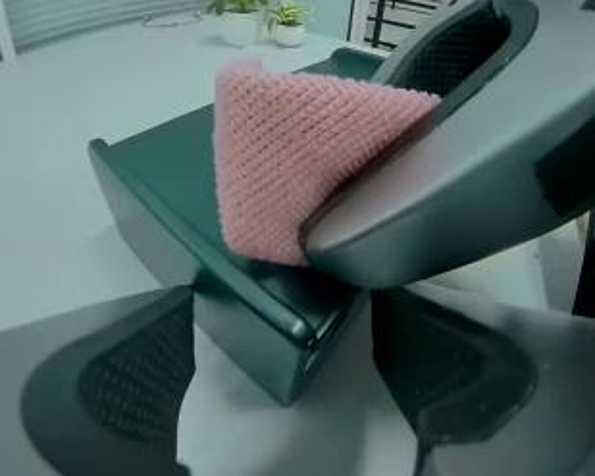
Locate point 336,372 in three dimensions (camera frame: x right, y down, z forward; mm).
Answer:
(19, 66, 143)

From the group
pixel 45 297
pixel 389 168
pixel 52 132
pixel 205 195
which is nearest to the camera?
pixel 389 168

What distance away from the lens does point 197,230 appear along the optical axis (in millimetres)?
97

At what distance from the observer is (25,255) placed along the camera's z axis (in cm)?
15.3

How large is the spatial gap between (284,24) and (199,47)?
16.9cm

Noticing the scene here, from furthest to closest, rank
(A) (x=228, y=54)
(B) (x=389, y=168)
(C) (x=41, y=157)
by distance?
(A) (x=228, y=54)
(C) (x=41, y=157)
(B) (x=389, y=168)

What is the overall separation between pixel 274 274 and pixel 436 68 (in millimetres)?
95

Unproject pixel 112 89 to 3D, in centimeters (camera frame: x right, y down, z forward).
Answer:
(-25.0, -18.5, 30.7)

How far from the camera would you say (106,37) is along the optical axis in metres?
0.472

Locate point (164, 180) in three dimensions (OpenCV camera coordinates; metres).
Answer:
(-0.058, -0.023, 0.117)

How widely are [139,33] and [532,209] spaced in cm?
75.7

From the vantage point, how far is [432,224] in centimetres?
6.8

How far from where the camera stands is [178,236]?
0.094 m

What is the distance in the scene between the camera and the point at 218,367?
13.9cm

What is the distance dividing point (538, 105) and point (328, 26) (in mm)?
1961

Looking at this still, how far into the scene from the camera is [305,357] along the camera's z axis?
0.082 metres

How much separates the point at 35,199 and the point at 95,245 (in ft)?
0.275

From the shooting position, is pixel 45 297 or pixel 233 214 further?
pixel 45 297

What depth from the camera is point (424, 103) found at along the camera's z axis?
0.231ft

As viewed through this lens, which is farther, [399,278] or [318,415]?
[318,415]

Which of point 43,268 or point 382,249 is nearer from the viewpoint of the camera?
point 382,249

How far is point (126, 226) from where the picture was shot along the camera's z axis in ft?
0.467

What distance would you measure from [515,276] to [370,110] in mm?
188
